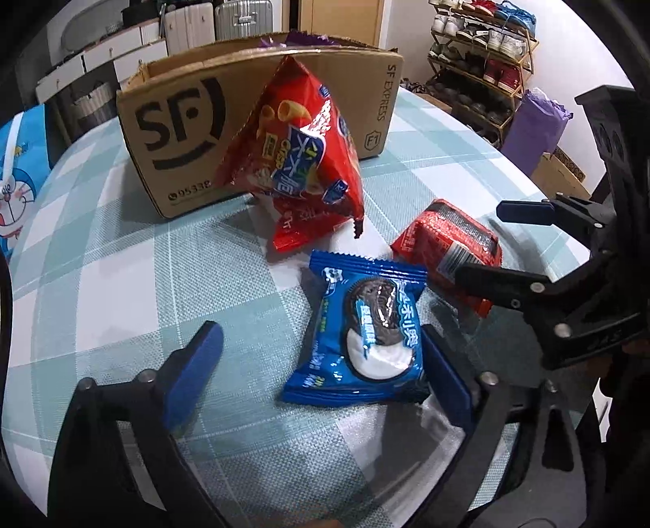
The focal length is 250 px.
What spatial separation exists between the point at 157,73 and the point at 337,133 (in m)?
0.293

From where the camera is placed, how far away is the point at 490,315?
0.170 metres

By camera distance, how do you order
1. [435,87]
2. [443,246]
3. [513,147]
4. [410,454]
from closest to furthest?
[410,454]
[443,246]
[513,147]
[435,87]

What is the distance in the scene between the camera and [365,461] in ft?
0.370

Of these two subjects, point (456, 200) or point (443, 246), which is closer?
point (443, 246)

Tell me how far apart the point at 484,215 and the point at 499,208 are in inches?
0.86

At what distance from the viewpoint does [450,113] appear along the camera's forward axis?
5.422 feet

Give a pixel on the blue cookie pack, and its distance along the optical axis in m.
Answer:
(366, 337), 0.124 m

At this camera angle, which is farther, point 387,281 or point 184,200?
point 184,200

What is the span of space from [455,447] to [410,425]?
4.2 centimetres

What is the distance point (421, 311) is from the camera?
173 mm

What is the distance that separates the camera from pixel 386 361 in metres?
0.117

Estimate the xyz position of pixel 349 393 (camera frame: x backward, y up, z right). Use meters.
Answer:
(-0.121, -0.075, 0.018)

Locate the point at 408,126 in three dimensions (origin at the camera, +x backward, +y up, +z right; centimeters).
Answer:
(-35.8, 21.5, 15.1)

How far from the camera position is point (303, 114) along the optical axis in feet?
0.449

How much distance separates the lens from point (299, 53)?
0.145 m

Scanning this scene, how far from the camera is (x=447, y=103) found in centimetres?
160.5

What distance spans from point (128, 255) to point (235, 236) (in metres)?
0.112
